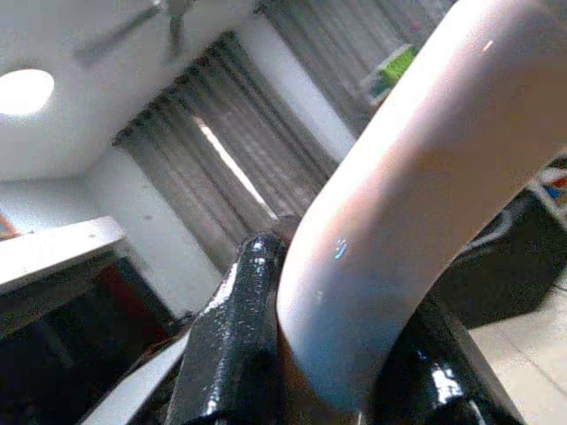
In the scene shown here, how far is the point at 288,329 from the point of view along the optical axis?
2.43 inches

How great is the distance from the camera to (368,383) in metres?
0.061

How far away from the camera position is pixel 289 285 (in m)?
0.063

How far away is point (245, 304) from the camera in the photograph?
6.5cm

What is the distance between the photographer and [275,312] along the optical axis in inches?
2.60

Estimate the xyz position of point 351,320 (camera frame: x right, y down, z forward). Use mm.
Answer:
(11, 18, 58)

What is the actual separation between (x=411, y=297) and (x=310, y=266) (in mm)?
17

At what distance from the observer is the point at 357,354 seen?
0.059 m

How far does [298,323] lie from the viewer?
0.061 m

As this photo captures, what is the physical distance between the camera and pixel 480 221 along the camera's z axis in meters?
0.062

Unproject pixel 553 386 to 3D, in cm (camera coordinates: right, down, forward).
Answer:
(69.4, 45.5, 91.6)

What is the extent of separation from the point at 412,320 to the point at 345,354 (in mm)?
14

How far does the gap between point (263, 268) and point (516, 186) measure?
4.9 centimetres

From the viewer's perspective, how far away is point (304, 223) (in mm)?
67

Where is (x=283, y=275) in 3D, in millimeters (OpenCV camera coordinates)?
(0, 12, 66)
